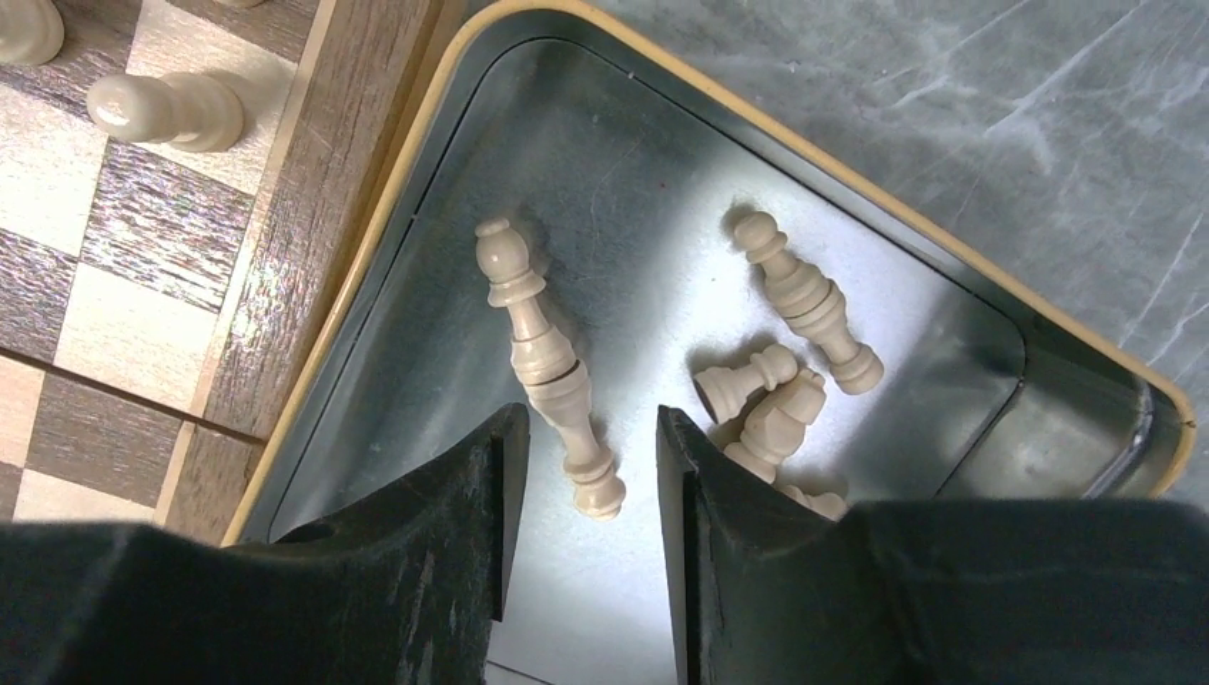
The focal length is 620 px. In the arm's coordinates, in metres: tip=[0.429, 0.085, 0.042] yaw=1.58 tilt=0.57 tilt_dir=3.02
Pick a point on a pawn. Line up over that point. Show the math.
Pawn: at (178, 110)
Where the gripper would land: (589, 391)
Error right in the picture: about -0.075 m
Error up in the picture: about 0.069 m
Picture right, in the arm's axes = (cos(yaw), sin(yaw)) = (cos(1.58), sin(1.58)) = (-0.009, 1.000)
Picture up, in the arm's axes = (-sin(yaw), cos(yaw)) = (-1.000, -0.009)
Move = error right * picture right + error up * picture up = -0.075 * (-0.009, 1.000) + 0.069 * (-1.000, -0.009) = (-0.068, -0.076) m
Target = tip + move = (0.429, 0.085) + (-0.068, -0.076) = (0.361, 0.009) m
Length of the move = sqrt((-0.068)^2 + (-0.076)^2) = 0.102 m
Already lined up (within 0.02 m)? 0.102 >= 0.02, so no
